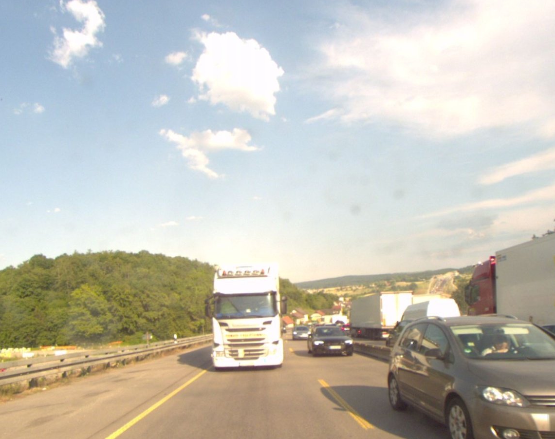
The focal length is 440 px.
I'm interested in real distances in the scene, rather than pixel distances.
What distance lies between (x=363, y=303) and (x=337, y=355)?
20.8 m

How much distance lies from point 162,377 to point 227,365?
2.36 metres

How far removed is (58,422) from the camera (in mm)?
7379

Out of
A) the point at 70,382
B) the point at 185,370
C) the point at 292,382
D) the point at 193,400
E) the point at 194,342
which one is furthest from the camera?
the point at 194,342

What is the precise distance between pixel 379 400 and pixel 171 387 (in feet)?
21.3

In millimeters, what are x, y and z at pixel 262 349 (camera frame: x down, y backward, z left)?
(4634, -15418, 525)

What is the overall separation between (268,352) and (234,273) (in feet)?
10.1

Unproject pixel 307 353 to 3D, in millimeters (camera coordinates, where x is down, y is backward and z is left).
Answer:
(7368, -23959, -1743)

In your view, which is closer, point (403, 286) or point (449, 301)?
point (449, 301)

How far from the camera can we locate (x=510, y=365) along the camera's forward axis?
5904 millimetres

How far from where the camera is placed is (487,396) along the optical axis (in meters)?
5.08

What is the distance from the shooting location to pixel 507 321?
15687 mm

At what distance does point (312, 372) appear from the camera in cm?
1442

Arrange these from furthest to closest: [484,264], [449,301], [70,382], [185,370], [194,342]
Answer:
[194,342] > [449,301] > [484,264] > [185,370] > [70,382]

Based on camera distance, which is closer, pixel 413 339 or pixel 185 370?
pixel 413 339

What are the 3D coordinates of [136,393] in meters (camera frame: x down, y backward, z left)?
(4.47, -10.76, 3.71)

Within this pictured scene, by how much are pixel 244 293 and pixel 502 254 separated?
371 inches

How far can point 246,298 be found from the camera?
16922 millimetres

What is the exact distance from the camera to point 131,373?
15846mm

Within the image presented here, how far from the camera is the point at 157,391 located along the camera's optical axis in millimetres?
11100

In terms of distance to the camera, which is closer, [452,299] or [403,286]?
[452,299]

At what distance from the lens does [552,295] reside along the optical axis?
13.3 m

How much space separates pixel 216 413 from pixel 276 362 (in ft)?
25.4
